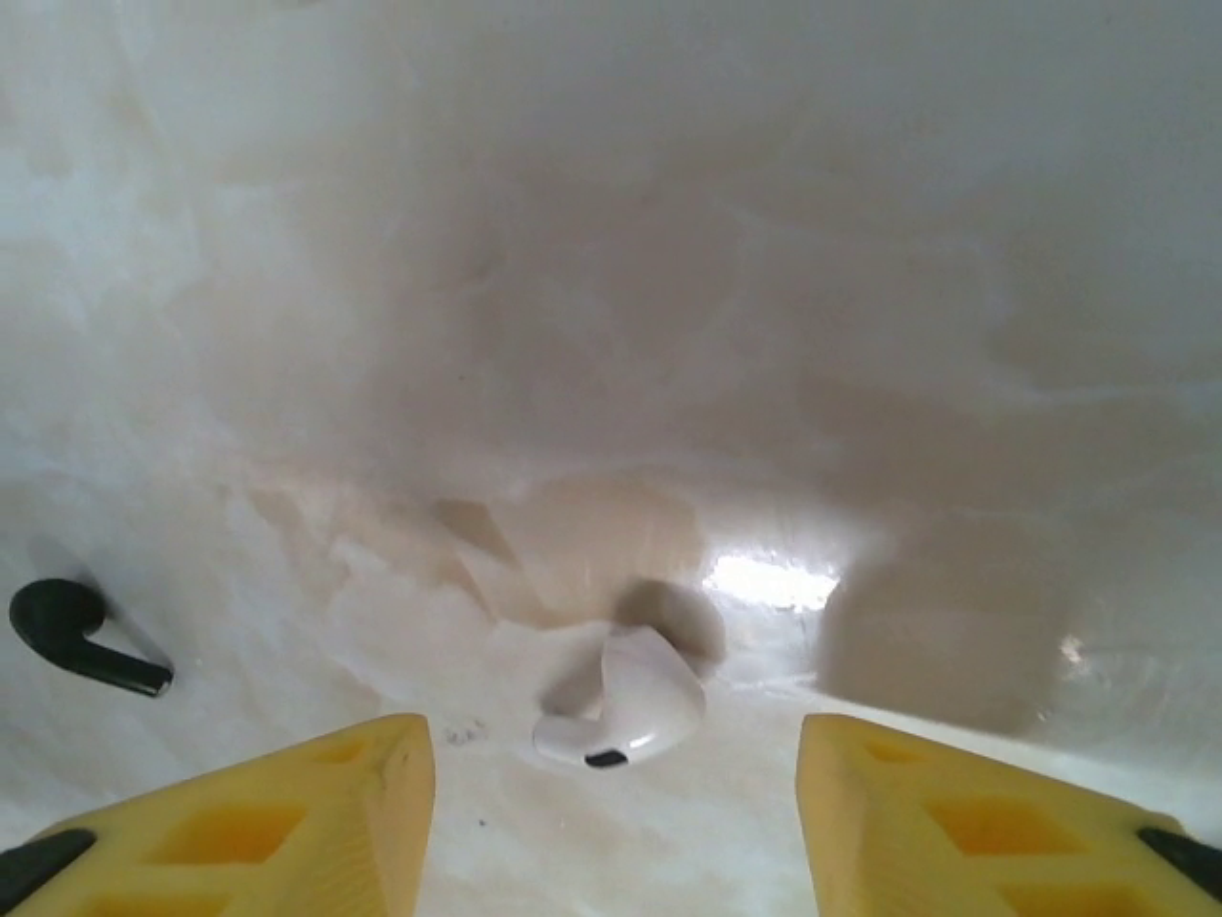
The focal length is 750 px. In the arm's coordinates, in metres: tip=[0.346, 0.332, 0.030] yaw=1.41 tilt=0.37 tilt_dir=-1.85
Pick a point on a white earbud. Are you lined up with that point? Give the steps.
White earbud: pixel (621, 698)
Spot straight below the gripper: (633, 716)
Gap right in the image ≈ -0.002 m
Gap up in the image ≈ 0.001 m
Image right, in the arm's axes = (cos(yaw), sin(yaw)) = (cos(1.41), sin(1.41)) = (0.160, 0.987)
Image up, in the arm's axes = (-sin(yaw), cos(yaw)) = (-0.987, 0.160)
Move = gap right * image right + gap up * image up = -0.002 * (0.160, 0.987) + 0.001 * (-0.987, 0.160) = (-0.001, -0.002) m
New position = tip + move = (0.346, 0.332) + (-0.001, -0.002) = (0.345, 0.330) m
Distance to move = sqrt((-0.001)^2 + (-0.002)^2) = 0.002 m
Lined up (within 0.02 m)? 0.002 < 0.02, so yes
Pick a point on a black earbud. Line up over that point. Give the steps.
Black earbud: pixel (77, 637)
Spot straight below the gripper: (633, 716)
Gap right in the image ≈ -0.115 m
Gap up in the image ≈ -0.018 m (measured parallel to the ground, though from here the point appears above the landing spot)
Image right, in the arm's axes = (cos(yaw), sin(yaw)) = (cos(1.41), sin(1.41)) = (0.160, 0.987)
Image up, in the arm's axes = (-sin(yaw), cos(yaw)) = (-0.987, 0.160)
Move = gap right * image right + gap up * image up = -0.115 * (0.160, 0.987) + (-0.018) * (-0.987, 0.160) = (-0.001, -0.116) m
New position = tip + move = (0.346, 0.332) + (-0.001, -0.116) = (0.345, 0.216) m
Distance to move = sqrt((-0.001)^2 + (-0.116)^2) = 0.116 m
Lined up before the move (within 0.02 m)? 0.116 >= 0.02, so no
